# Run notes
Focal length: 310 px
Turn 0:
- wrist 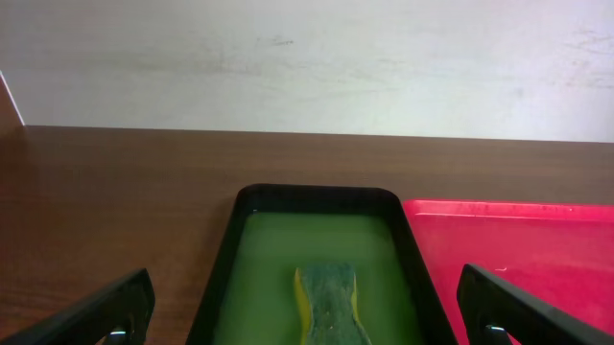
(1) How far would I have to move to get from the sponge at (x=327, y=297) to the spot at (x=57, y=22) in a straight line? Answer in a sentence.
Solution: The distance is about 64.0 cm.
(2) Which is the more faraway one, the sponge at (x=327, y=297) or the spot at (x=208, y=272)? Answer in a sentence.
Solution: It would be the spot at (x=208, y=272).
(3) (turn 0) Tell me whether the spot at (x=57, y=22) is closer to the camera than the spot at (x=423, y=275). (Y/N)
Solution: N
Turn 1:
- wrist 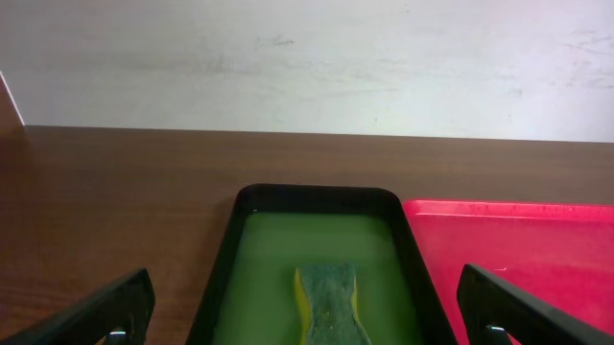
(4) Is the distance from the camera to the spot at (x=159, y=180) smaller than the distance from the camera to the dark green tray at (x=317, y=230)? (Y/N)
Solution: N
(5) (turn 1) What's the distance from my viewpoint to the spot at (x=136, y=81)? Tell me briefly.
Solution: 58.0 cm.
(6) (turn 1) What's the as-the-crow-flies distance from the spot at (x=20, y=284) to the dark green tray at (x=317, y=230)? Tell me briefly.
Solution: ~29.2 cm
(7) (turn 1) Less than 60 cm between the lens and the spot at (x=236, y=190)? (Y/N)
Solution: Y
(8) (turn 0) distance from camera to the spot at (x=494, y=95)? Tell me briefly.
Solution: Estimated at 59.3 cm.
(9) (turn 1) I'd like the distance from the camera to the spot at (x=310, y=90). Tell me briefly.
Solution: About 58.9 cm.
